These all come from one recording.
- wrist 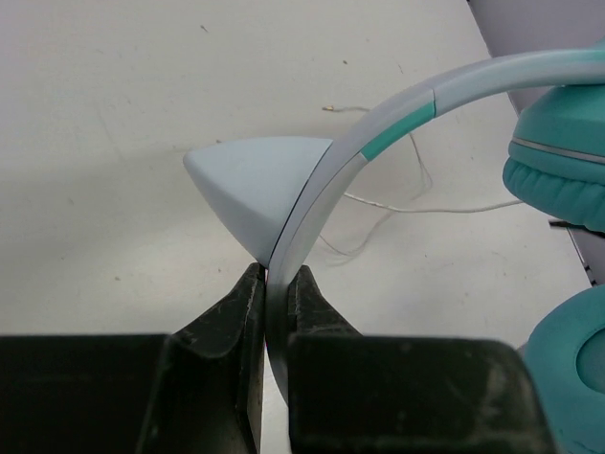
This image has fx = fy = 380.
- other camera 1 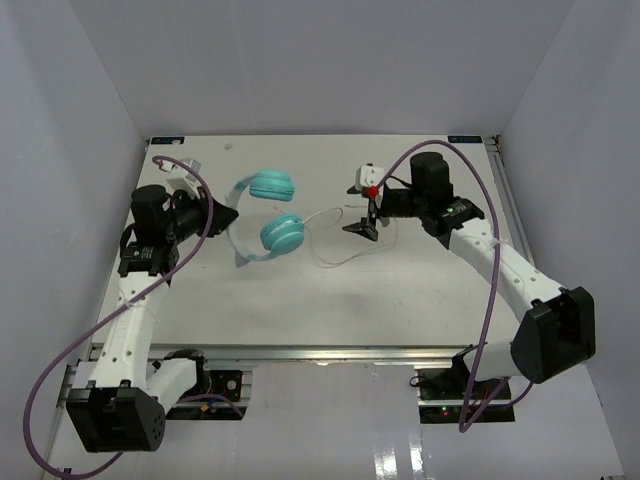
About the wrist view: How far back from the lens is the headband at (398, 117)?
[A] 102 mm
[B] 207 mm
[A] 102 mm
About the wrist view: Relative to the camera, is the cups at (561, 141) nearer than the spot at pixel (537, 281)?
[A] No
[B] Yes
[B] Yes
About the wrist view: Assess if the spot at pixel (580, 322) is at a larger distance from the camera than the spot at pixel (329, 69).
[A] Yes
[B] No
[B] No
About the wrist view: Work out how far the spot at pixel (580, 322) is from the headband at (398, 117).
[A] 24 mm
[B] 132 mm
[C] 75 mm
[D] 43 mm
[B] 132 mm
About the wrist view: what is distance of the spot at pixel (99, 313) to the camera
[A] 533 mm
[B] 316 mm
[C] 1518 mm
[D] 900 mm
[B] 316 mm
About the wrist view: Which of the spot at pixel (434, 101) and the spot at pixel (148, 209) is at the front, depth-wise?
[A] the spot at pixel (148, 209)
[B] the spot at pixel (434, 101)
[B] the spot at pixel (434, 101)
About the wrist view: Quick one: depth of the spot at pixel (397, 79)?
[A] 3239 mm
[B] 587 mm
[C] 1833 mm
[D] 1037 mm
[B] 587 mm
